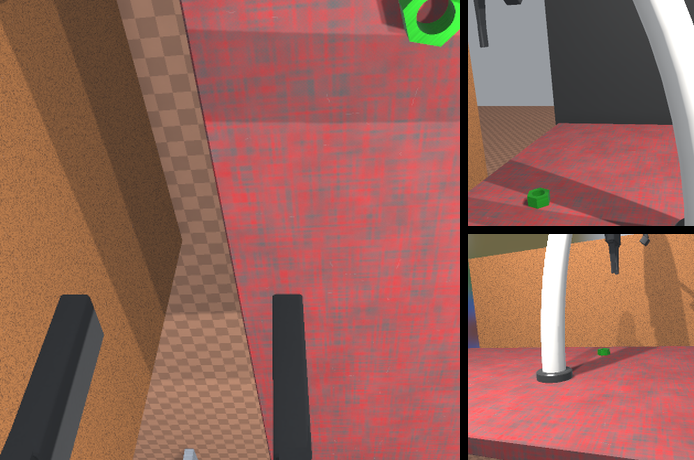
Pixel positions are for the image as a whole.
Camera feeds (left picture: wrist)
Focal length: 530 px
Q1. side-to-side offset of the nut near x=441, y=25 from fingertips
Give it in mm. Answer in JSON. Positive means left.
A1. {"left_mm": -140}

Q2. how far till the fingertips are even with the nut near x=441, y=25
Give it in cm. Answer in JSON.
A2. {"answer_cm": 27.7}

